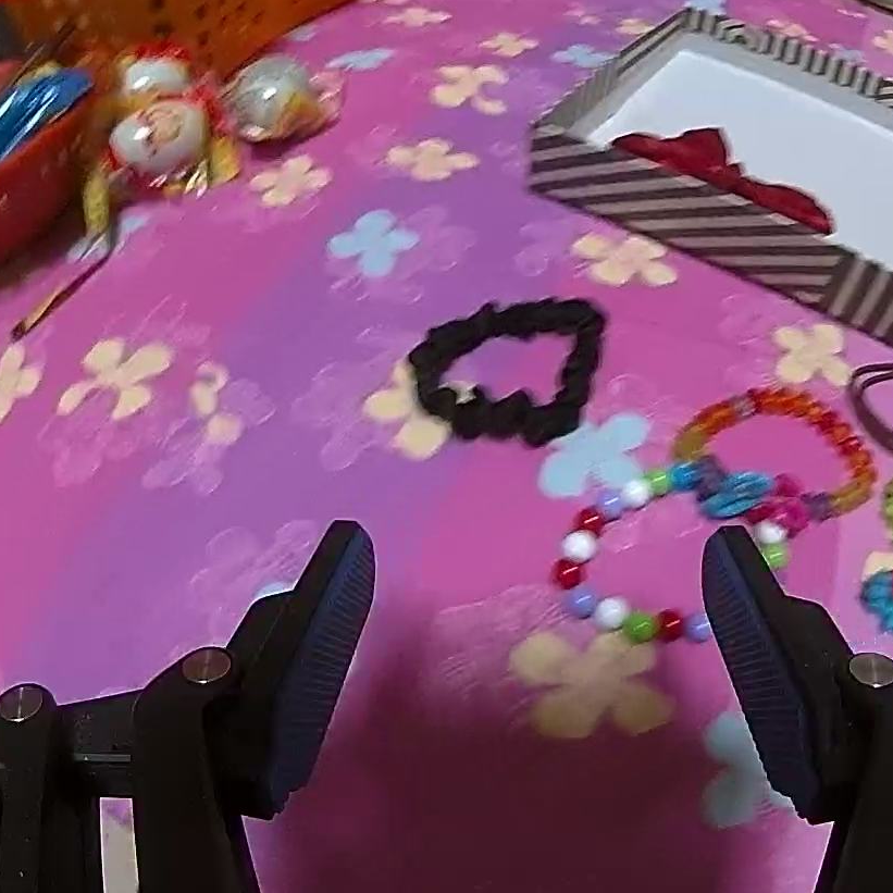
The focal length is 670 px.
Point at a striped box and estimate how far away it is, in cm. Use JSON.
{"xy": [685, 214], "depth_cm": 27.9}
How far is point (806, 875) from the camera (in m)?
0.138
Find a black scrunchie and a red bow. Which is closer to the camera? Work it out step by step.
Black scrunchie: at (474, 416), depth ≈ 22.3 cm
Red bow: at (697, 150), depth ≈ 31.4 cm
Compare the depths: 22.3 < 31.4
Answer: black scrunchie
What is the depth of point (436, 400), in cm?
22.5
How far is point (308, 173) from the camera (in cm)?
31.9
